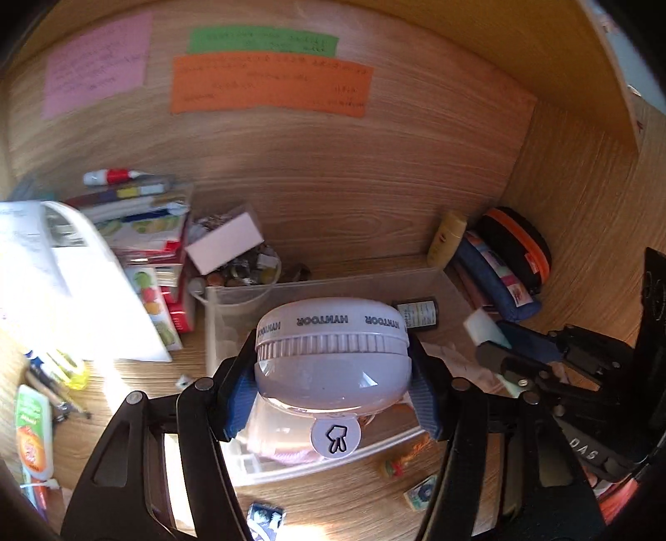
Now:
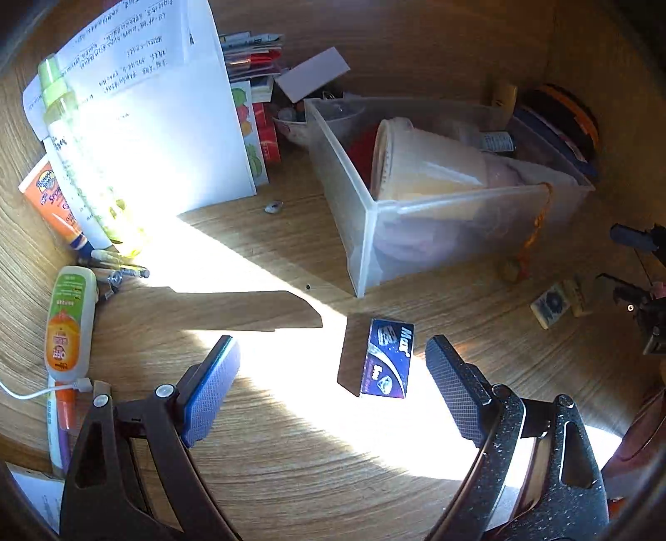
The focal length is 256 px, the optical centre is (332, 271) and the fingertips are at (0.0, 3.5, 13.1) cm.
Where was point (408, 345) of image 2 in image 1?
[278, 524]
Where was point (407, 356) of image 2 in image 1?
[275, 531]
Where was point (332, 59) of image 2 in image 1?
[243, 231]
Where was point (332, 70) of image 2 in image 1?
[242, 243]
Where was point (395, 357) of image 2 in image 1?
[267, 530]
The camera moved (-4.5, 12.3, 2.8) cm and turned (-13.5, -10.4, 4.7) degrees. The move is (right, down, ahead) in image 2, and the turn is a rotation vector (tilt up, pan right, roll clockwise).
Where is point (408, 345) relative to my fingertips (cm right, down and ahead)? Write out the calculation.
In image 1: (278, 524)
Lens distortion: too large to triangulate
Depth by eye ≈ 14.2 cm
Right of the camera ≈ 4.5 cm
Down from the camera ≈ 4.4 cm
Offset = (right, down, depth) - fingertips = (4.5, 4.4, 14.2) - (0.0, 3.5, 13.1) = (4.5, 0.9, 1.1) cm
Is that point where the fingertips would close? maybe
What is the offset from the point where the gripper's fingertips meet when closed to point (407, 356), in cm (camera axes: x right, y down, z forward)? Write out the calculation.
In image 1: (275, 531)
Lens distortion: too large to triangulate
Depth by eye ≈ 13.9 cm
Right of the camera ≈ 4.4 cm
Down from the camera ≈ 5.0 cm
Offset = (right, down, depth) - fingertips = (4.4, 5.0, 13.9) - (0.0, 3.5, 13.1) = (4.4, 1.5, 0.8) cm
Is that point where the fingertips would close? maybe
